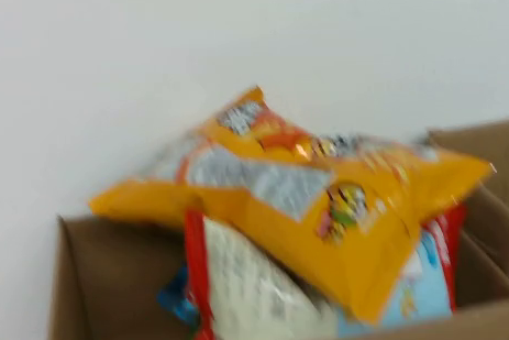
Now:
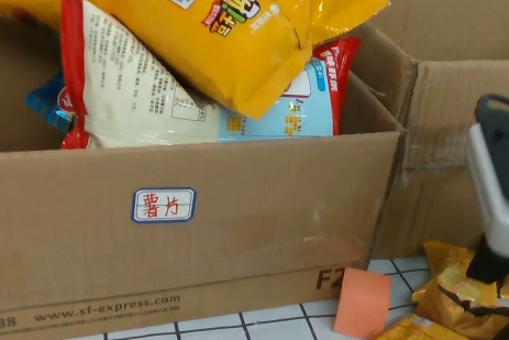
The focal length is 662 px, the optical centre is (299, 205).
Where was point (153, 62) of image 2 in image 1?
[271, 267]
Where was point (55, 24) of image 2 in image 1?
[179, 232]
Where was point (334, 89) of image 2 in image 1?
[446, 262]
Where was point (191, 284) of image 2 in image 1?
out of view
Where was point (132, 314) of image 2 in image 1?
out of view
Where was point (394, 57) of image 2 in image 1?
[502, 219]
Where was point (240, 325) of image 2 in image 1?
out of view
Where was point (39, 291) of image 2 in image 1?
out of view
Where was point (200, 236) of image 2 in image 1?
out of view
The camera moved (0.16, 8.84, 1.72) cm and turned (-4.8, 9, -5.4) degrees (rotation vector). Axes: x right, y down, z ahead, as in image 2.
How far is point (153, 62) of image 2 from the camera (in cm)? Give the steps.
In image 1: (271, 267)
Lens distortion: small
Corrected for the turn = (271, 267) rotated by (4.8, -9, 5.4) degrees = (162, 204)
Shift in y = 204 - 62 = 142 px
Pixels from centre = 204 - 205 = -1 px
Depth = (focal length * move down - pixels from centre * move ahead) / shift = (662 * 8.84 - (-1) * 1.72) / 142 = (5852.08 - (-1.72)) / 142 = 5853.8 / 142 = 41.2 cm
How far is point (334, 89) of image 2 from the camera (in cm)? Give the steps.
In image 1: (446, 262)
Lens distortion: small
Corrected for the turn = (446, 262) rotated by (4.8, -9, 5.4) degrees = (336, 214)
Shift in y = 214 - 89 = 125 px
Pixels from centre = 214 - 205 = 9 px
Depth = (focal length * move down - pixels from centre * move ahead) / shift = (662 * 8.84 - 9 * 1.72) / 125 = (5852.08 - 15.48) / 125 = 5836.6 / 125 = 46.7 cm
